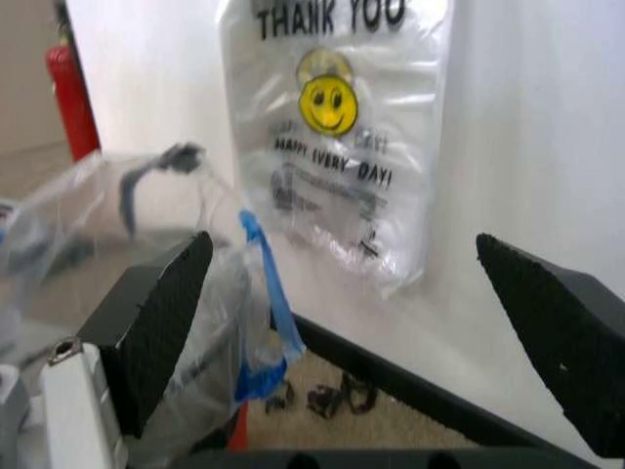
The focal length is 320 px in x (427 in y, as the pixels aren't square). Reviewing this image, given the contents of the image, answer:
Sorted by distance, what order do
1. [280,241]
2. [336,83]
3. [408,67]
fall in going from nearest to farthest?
[408,67]
[336,83]
[280,241]

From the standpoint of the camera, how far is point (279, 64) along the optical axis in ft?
1.483

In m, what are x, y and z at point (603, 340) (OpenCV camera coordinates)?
(0.067, 0.018, 0.072)

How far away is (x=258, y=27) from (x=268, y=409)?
17.42 inches

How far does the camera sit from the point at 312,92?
437 millimetres

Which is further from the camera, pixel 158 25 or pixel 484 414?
pixel 158 25

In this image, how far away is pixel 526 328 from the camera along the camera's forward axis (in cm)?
9.5

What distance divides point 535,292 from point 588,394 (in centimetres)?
2.3

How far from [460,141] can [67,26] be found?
3.293ft

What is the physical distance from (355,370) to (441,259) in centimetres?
23.3

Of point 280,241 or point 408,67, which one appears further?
point 280,241

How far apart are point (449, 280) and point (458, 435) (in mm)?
195

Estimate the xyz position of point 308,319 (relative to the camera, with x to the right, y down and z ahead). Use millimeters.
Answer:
(-4, 118, 615)

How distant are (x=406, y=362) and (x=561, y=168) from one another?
0.297 meters

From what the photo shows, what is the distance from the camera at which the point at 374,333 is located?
533 millimetres

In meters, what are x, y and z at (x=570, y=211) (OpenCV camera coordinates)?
(0.275, -0.020, 0.332)

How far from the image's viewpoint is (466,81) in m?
0.352

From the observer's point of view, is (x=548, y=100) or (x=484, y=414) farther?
(x=484, y=414)

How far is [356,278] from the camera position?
0.521 m

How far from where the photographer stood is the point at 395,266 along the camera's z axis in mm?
368

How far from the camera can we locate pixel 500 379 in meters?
0.431

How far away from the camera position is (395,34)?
0.319m

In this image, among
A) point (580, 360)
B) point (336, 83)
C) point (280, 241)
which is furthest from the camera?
point (280, 241)
